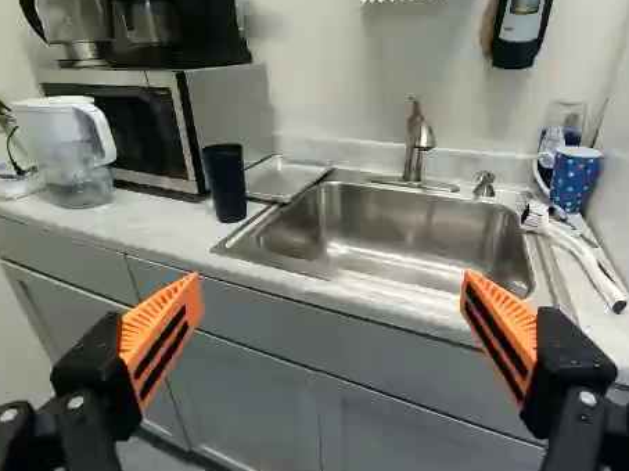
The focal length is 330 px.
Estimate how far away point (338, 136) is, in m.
1.114
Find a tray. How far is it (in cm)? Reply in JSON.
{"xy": [286, 180], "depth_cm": 101.3}
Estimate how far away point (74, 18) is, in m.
0.858
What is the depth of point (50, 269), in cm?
89.6
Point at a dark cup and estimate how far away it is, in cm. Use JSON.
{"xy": [225, 183], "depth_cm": 74.6}
